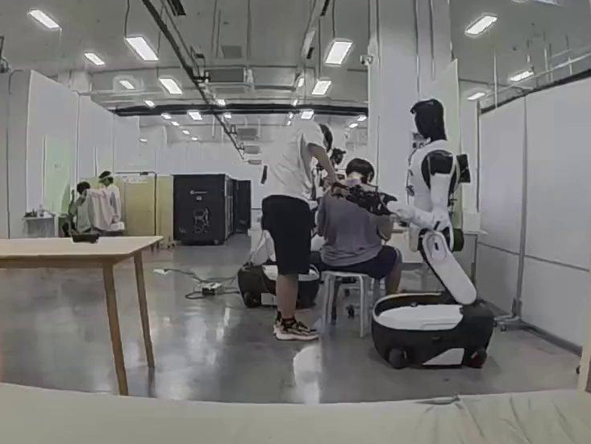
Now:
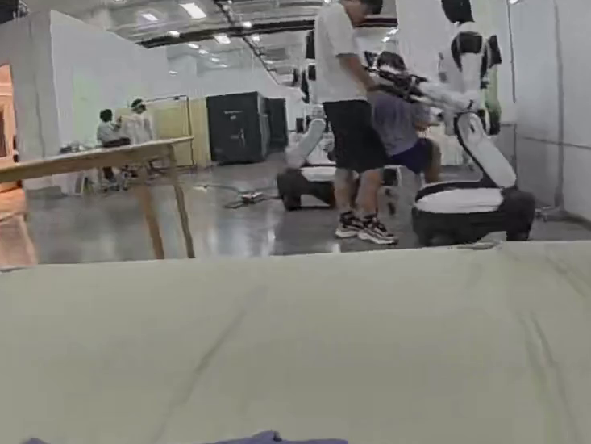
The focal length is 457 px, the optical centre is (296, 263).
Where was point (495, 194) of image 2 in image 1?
[455, 311]
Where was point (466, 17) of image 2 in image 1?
[438, 134]
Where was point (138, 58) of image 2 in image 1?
[111, 128]
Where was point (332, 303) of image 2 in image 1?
out of view
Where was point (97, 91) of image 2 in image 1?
[66, 158]
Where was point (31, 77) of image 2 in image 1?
[4, 135]
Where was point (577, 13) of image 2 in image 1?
[547, 129]
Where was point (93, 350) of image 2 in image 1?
out of view
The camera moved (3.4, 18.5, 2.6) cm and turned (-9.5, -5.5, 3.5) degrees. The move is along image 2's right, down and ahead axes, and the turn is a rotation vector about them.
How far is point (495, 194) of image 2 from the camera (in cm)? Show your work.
Same point in image 1: (455, 311)
Lens distortion: too large to triangulate
Depth ≈ 237.8 cm
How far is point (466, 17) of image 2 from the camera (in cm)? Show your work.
Same point in image 1: (438, 134)
Lens distortion: too large to triangulate
Depth ≈ 221.5 cm
